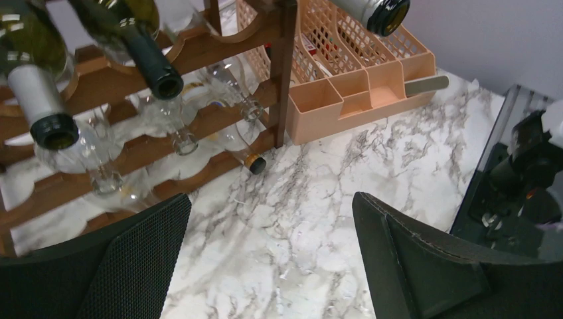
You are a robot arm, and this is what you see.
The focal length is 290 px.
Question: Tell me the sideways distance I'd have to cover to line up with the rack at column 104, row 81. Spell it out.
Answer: Fifteen centimetres to the left.

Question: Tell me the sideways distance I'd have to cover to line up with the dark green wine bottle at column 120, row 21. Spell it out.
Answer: Fourteen centimetres to the left.

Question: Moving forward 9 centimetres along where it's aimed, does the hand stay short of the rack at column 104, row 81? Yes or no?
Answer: Yes.

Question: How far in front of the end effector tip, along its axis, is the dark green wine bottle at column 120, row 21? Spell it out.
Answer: Nineteen centimetres.

